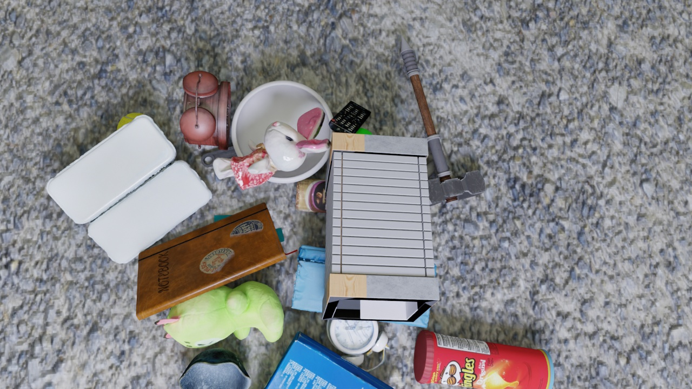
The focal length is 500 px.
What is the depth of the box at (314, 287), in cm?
84.1
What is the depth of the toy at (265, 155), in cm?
78.5
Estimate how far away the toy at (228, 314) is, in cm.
79.7
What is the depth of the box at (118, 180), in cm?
83.8
